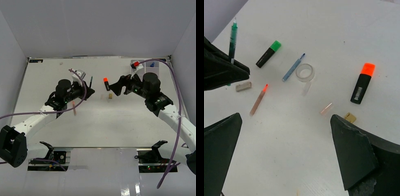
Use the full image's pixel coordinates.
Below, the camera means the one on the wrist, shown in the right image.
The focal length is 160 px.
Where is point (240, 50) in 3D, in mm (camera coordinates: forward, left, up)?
(589, 233, 179)

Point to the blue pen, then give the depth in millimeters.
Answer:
(294, 67), 477 millimeters

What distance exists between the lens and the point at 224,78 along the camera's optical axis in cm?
27.1

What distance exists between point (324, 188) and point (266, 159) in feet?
0.515

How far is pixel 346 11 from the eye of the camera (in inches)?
19.91

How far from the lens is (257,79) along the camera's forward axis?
0.511 metres

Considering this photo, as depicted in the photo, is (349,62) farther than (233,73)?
Yes

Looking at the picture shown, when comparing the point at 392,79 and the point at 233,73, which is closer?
the point at 233,73

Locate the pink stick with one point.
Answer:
(259,100)

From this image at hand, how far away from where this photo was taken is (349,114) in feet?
1.227

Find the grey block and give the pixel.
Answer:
(243, 86)

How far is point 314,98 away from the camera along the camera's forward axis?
0.428 m

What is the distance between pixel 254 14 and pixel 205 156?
68.7cm

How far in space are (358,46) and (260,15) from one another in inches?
16.19

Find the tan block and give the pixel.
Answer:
(349, 117)

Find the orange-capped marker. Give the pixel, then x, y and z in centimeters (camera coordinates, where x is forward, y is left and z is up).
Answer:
(361,83), at (39.1, -14.3, 3.4)

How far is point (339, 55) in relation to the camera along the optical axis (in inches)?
17.91

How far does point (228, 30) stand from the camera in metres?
0.658

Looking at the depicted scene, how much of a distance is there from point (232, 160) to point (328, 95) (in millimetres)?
319

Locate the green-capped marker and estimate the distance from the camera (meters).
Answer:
(268,54), 0.519 meters

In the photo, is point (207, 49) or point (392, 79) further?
point (392, 79)

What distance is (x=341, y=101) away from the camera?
40.4 centimetres

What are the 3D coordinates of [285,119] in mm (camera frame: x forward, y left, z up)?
(429, 44, -59)
